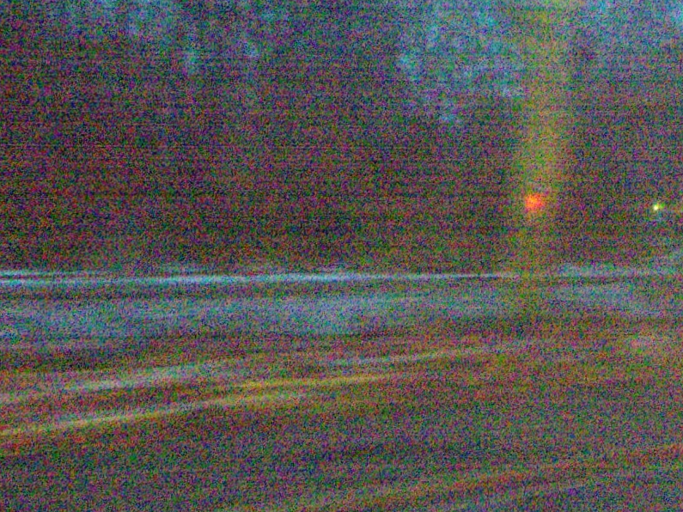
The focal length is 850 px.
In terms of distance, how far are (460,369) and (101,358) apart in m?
2.73

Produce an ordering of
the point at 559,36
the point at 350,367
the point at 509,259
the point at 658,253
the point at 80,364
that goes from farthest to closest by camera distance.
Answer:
the point at 658,253 → the point at 509,259 → the point at 559,36 → the point at 80,364 → the point at 350,367

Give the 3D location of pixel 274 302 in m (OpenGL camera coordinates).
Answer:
(-0.58, -0.41, -8.18)

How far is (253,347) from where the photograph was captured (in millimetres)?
7837

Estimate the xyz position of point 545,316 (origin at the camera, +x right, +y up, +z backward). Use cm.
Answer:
(207, -60, -842)

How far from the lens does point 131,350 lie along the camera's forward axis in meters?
7.47

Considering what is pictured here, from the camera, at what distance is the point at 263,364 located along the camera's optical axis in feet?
22.4

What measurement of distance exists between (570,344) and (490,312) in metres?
1.39

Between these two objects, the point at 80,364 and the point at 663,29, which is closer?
the point at 80,364

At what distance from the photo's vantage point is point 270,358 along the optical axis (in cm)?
695

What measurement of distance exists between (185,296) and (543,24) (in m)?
4.29

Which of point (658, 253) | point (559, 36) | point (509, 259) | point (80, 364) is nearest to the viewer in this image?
point (80, 364)

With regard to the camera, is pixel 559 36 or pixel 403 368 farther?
pixel 559 36

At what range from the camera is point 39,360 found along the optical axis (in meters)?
6.87

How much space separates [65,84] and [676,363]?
5.92 metres

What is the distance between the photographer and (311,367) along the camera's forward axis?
6.87 meters

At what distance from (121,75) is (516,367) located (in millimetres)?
4521

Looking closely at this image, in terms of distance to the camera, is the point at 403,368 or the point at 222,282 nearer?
the point at 403,368

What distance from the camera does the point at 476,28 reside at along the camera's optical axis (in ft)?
33.0

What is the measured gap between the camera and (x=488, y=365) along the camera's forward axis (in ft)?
22.6

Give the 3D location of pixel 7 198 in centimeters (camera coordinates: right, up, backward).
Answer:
(-288, 50, -822)

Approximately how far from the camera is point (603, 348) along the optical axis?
7529 millimetres

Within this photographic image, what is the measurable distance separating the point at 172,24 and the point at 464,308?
4070 millimetres
